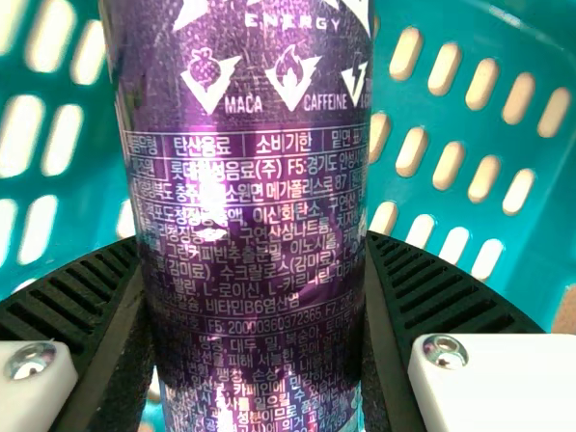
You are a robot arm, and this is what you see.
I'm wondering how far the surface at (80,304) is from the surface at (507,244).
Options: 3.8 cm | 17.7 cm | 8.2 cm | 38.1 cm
17.7 cm
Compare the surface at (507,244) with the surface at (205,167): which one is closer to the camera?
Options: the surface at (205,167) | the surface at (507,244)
the surface at (205,167)
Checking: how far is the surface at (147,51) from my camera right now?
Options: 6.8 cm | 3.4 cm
6.8 cm
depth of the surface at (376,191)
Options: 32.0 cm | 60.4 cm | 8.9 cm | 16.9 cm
16.9 cm
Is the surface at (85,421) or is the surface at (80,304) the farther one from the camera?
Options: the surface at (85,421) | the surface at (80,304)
the surface at (80,304)
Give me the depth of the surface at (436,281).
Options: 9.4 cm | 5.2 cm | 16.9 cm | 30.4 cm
9.4 cm
